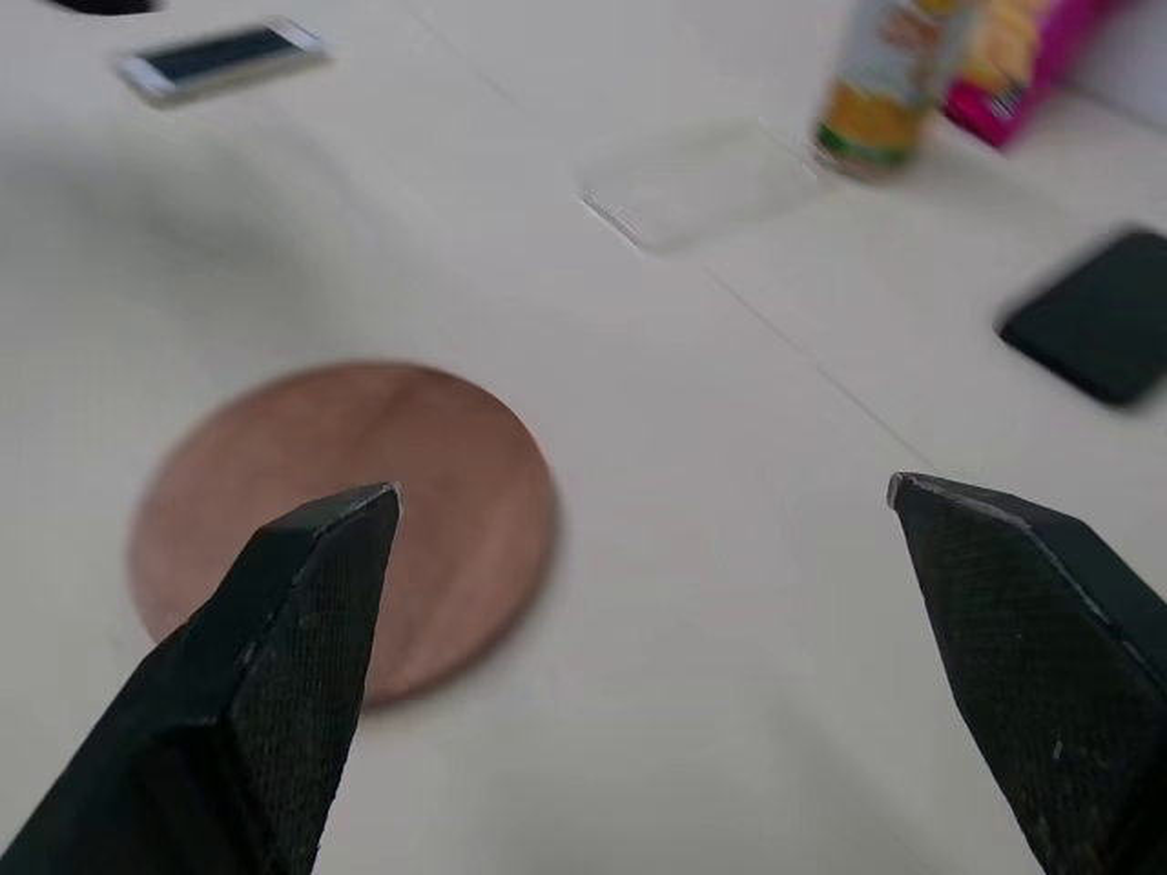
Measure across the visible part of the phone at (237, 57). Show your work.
Real size: about 13.1 cm
Edge pixels: (131, 84), (318, 38)
Size in pixels = sqrt((318 - 131)^2 + (84 - 38)^2) = 193 px
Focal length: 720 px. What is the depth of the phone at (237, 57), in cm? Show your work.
Depth = focal length * real size / size in pixels = 720 * 13.1 / 193 = 48.9 cm
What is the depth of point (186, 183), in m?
0.389
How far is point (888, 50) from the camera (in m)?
0.384
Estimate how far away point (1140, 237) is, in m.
0.428
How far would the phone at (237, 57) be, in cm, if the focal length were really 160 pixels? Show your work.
Depth = focal length * real size / size in pixels = 160 * 13.1 / 193 = 10.9 cm
